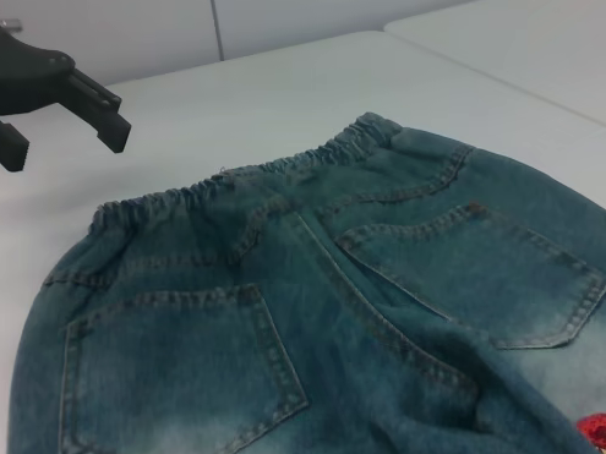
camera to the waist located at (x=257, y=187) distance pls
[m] Approximately 0.531 m.
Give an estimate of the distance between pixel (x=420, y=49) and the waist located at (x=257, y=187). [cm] Approximately 39.5 cm.
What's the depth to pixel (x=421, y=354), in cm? Approximately 35.8 cm.
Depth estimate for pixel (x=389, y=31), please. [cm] Approximately 92.0 cm.
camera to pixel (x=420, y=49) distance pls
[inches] Approximately 33.2 in.
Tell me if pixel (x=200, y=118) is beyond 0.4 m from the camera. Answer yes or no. Yes.
